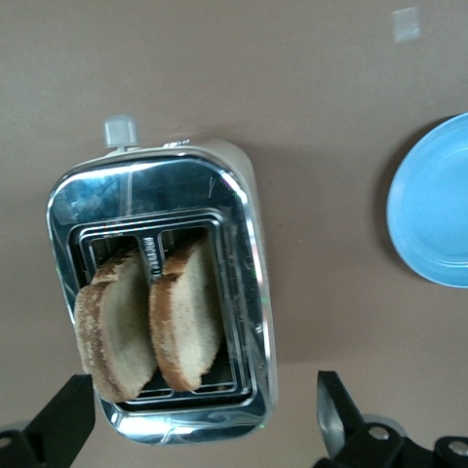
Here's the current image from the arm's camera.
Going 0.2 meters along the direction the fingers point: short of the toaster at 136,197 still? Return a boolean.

False

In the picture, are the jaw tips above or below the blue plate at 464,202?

Below.

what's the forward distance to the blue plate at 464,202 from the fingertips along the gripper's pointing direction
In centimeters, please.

26.6 centimeters.

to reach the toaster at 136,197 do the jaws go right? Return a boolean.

False

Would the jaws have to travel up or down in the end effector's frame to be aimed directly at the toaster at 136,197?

Up.

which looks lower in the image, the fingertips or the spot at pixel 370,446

The spot at pixel 370,446.

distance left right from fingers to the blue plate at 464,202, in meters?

Right by 0.271 meters.

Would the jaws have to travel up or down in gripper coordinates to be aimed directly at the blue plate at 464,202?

Up.

